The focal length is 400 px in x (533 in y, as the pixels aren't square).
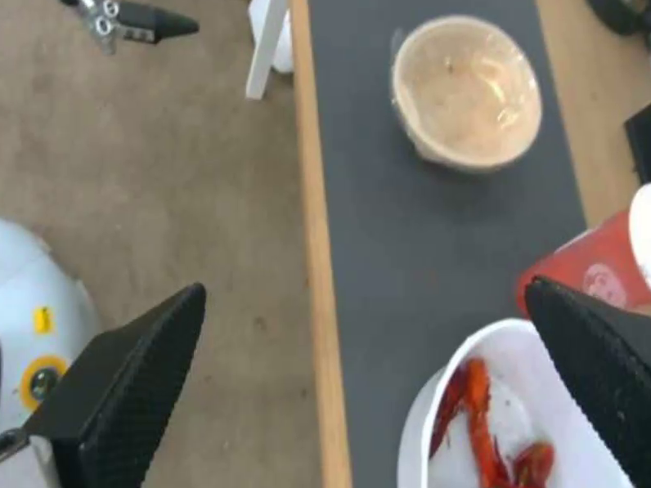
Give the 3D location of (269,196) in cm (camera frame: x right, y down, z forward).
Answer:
(-17.2, -10.9, 123.6)

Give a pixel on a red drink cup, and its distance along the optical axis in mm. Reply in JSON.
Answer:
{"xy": [593, 270], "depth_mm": 390}

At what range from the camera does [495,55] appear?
510 millimetres

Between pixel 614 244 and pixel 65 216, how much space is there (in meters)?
1.21

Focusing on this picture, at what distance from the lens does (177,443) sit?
1.03 m

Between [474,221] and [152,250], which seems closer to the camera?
[474,221]

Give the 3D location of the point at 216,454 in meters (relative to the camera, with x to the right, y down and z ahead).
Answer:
(-0.288, 0.420, 1.048)

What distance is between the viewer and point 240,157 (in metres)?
1.24

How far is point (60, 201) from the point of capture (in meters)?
1.08

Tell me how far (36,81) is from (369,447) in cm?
123.2

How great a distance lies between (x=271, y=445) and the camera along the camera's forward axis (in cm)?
108.7

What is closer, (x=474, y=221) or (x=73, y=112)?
(x=474, y=221)

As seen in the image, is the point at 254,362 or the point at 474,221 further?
the point at 254,362

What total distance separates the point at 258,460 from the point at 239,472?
0.05 metres

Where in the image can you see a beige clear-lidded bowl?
(466,91)

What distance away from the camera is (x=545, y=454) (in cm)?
43.2

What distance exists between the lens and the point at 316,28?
509mm

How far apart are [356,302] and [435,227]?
0.13 meters

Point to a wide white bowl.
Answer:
(429, 447)

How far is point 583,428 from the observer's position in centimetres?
41.0
